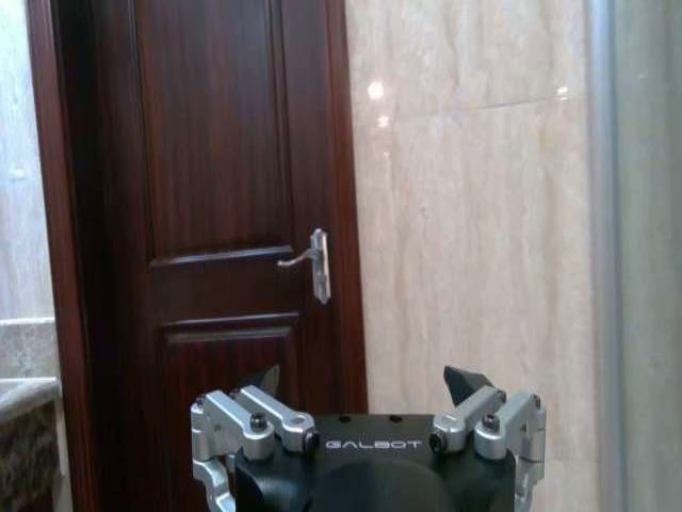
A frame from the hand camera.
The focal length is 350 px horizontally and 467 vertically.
How far away does the dark door at [230, 212] sit from the point where this was shot? (in metres) About 0.963 m.
Is the separation between the surface at [137, 358] and the camera under 2 m? Write 1 for yes and 0 for no. 1
The surface at [402, 435] or the surface at [57, 479], farther from camera? The surface at [57, 479] lies farther out.
